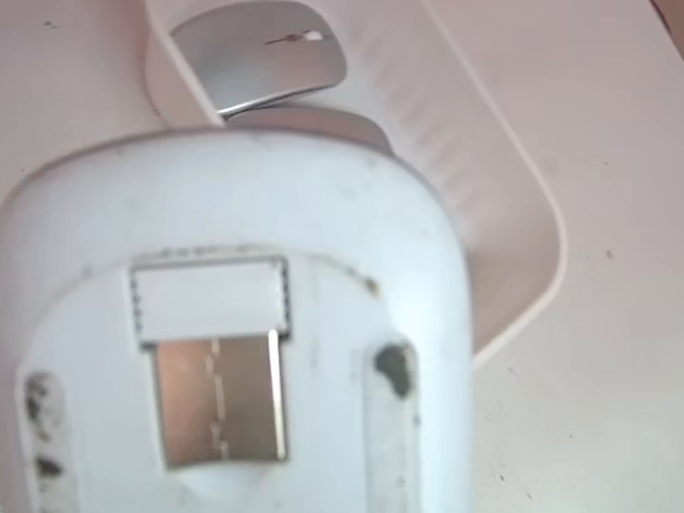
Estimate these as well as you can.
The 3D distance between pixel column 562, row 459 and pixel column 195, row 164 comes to 38.5 centimetres.
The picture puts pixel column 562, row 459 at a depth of 40.0 centimetres.
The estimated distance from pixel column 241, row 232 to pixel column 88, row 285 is 1.6 centimetres.
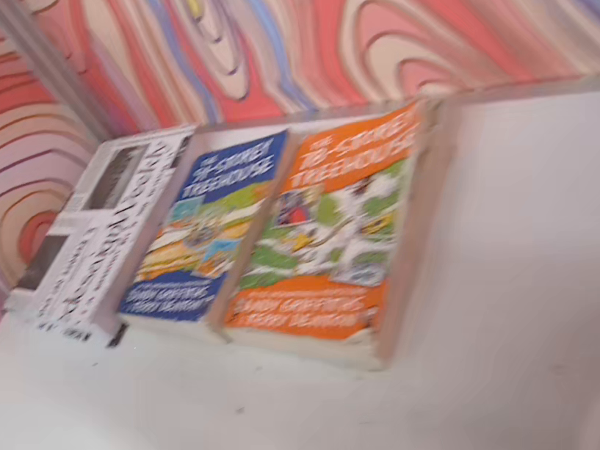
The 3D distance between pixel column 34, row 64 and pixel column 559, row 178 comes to 64.9 centimetres.
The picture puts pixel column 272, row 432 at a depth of 34.5 centimetres.
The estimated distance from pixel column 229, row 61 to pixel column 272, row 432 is 40.4 centimetres.
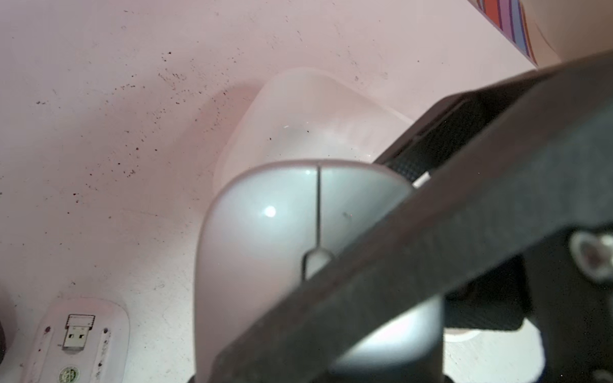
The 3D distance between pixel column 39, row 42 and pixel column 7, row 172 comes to 12.1 centimetres.
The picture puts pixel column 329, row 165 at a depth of 7.7 centimetres.
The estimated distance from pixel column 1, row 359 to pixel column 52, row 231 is 8.6 centimetres.
